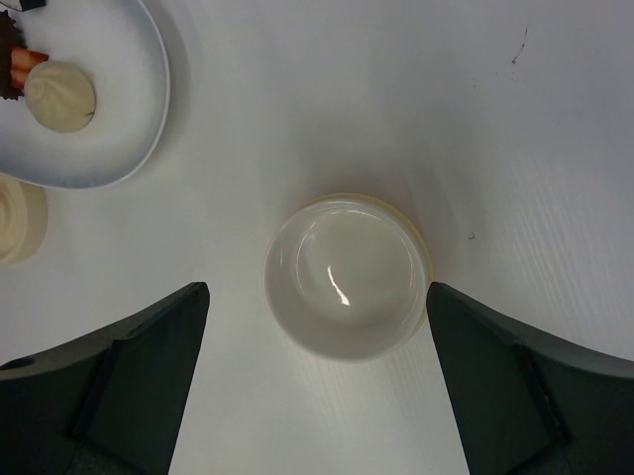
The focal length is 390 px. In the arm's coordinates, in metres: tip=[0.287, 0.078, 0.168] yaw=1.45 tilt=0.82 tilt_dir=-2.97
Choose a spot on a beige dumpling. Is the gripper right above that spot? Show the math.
Beige dumpling: at (57, 91)
Going straight down, the gripper lands at: (378, 249)
Error right in the image ≈ -0.262 m
Error up in the image ≈ 0.129 m
Image right, in the arm's axes = (cos(yaw), sin(yaw)) = (cos(1.45), sin(1.45)) = (0.121, 0.993)
Image up, in the arm's axes = (-sin(yaw), cos(yaw)) = (-0.993, 0.121)
Move = error right · image right + error up · image up = -0.262 · (0.121, 0.993) + 0.129 · (-0.993, 0.121) = (-0.160, -0.245) m
Goal = tip + move = (0.287, 0.078) + (-0.160, -0.245) = (0.127, -0.167) m
Length of the move = √((-0.160)² + (-0.245)²) = 0.293 m
Lined up (within 0.02 m)? 0.293 ≥ 0.02, so no
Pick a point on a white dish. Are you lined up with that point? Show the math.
White dish: at (349, 269)
Going straight down, the gripper lands at: (378, 249)
Error right in the image ≈ -0.022 m
Error up in the image ≈ -0.016 m
Image right, in the arm's axes = (cos(yaw), sin(yaw)) = (cos(1.45), sin(1.45)) = (0.121, 0.993)
Image up, in the arm's axes = (-sin(yaw), cos(yaw)) = (-0.993, 0.121)
Move = error right · image right + error up · image up = -0.022 · (0.121, 0.993) + (-0.016) · (-0.993, 0.121) = (0.013, -0.024) m
Goal = tip + move = (0.287, 0.078) + (0.013, -0.024) = (0.300, 0.054) m
Length of the move = √(0.013² + (-0.024)²) = 0.027 m
Lined up (within 0.02 m)? 0.027 ≥ 0.02, so no
